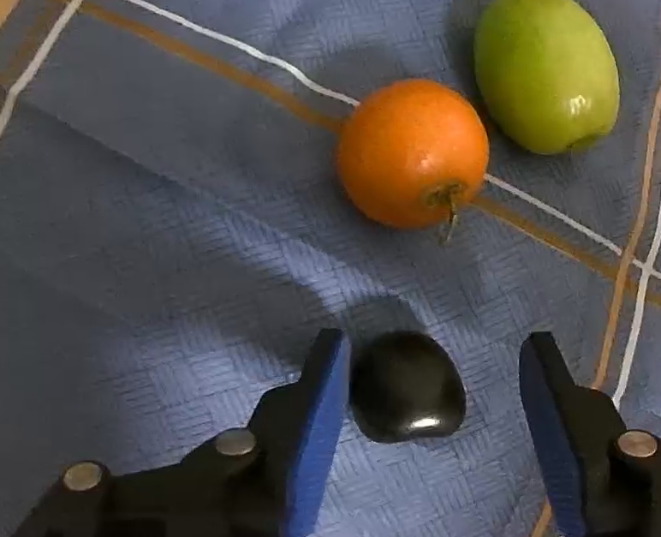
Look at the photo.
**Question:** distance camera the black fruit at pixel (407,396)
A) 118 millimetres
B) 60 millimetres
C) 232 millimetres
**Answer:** A)

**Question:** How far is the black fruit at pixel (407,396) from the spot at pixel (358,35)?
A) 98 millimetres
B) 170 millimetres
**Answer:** A)

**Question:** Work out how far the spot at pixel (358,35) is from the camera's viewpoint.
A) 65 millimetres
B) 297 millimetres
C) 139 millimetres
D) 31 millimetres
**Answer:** C)

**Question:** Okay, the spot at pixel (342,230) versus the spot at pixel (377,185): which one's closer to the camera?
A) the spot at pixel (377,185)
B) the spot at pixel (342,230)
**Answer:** A)

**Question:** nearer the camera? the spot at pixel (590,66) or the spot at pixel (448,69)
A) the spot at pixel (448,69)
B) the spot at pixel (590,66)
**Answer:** B)

